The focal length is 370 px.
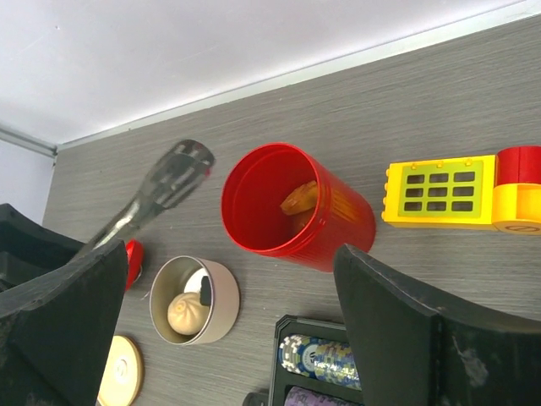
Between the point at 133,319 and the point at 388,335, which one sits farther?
the point at 133,319

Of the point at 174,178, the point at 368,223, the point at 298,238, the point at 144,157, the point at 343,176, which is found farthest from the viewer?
the point at 144,157

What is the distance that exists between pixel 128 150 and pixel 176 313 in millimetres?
390

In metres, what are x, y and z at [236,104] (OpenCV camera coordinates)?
(-0.057, -0.162, 0.600)

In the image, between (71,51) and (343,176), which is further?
(71,51)

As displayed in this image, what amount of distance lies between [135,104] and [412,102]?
0.504 m

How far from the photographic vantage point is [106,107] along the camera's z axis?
0.716 meters

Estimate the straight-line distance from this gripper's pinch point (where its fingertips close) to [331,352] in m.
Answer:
0.252

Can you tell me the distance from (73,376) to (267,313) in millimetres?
394

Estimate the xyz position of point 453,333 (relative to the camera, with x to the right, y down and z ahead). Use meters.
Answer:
(0.035, 0.025, 0.072)

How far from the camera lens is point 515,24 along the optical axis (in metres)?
0.412

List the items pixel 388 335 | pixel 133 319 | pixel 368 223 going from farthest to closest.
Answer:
pixel 133 319, pixel 368 223, pixel 388 335

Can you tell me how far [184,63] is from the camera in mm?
564

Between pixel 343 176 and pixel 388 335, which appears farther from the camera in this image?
pixel 343 176

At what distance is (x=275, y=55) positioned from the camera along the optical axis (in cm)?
53.6

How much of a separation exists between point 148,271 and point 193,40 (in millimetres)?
375

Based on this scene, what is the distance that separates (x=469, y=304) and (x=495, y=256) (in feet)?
1.056

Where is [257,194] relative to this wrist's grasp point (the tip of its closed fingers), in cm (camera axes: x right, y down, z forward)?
(0.2, -3.0, 25.5)

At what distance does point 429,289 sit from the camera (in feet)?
0.324

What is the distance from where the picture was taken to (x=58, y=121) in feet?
2.593

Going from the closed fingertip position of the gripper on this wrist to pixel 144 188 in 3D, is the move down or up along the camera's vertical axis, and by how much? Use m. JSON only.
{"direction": "up", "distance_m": 0.032}

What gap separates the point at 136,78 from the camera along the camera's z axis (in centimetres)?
60.8

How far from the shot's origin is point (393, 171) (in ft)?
1.321

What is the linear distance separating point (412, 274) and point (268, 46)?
35.3 cm

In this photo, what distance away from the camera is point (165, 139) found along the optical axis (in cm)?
67.6

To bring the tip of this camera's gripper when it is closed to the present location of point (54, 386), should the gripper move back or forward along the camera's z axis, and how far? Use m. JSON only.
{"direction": "back", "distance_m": 0.063}

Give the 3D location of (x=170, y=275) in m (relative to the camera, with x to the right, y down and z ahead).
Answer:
(-0.146, 0.105, 0.521)
